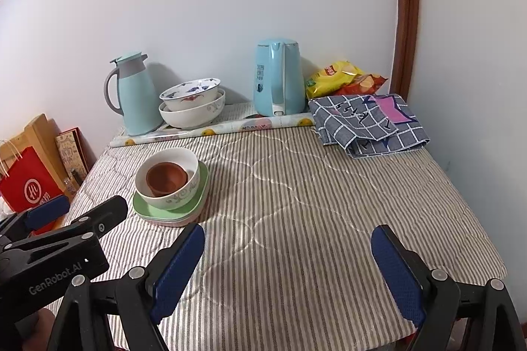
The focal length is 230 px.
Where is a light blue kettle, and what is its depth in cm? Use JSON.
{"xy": [278, 94], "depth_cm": 52.4}
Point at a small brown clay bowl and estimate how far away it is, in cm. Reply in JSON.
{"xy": [164, 177], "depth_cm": 35.7}
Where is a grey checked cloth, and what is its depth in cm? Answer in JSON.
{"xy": [369, 126], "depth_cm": 52.1}
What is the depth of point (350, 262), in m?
0.300
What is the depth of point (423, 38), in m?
0.558
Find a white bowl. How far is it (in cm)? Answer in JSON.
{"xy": [181, 156], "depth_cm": 38.6}
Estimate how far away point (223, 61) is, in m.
0.638
